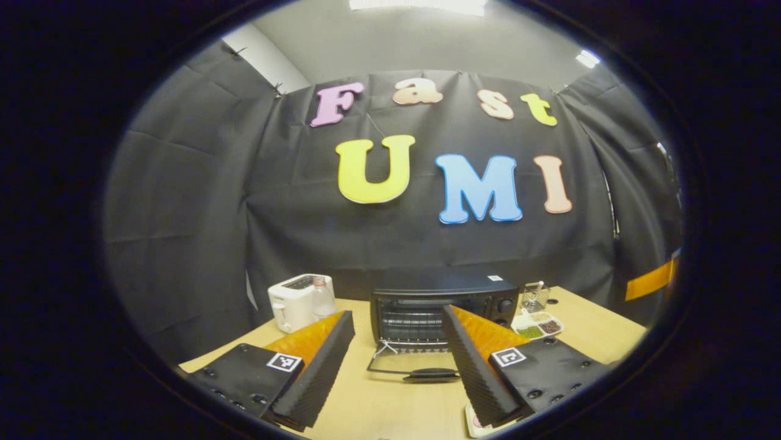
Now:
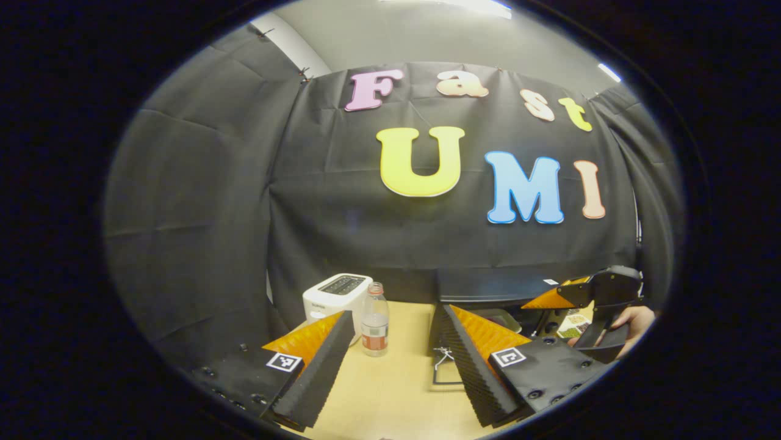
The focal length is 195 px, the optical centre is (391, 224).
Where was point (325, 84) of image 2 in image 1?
[295, 99]
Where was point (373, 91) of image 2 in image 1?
[336, 106]
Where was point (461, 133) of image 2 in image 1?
[412, 140]
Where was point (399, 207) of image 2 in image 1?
[357, 213]
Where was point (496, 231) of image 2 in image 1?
[449, 231]
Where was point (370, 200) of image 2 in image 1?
[331, 208]
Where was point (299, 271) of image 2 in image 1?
[274, 274]
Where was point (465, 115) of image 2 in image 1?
[419, 121]
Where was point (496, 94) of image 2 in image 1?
[453, 98]
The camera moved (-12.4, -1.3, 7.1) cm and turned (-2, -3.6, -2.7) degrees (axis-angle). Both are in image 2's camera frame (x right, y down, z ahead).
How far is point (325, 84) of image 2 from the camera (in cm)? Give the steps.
Match in image 1: (295, 99)
Lens distortion: too large to triangulate
Depth by eye ~ 81.6 cm
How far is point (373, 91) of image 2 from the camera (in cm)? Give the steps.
Match in image 1: (336, 106)
Lens distortion: too large to triangulate
Depth by eye ~ 77.4 cm
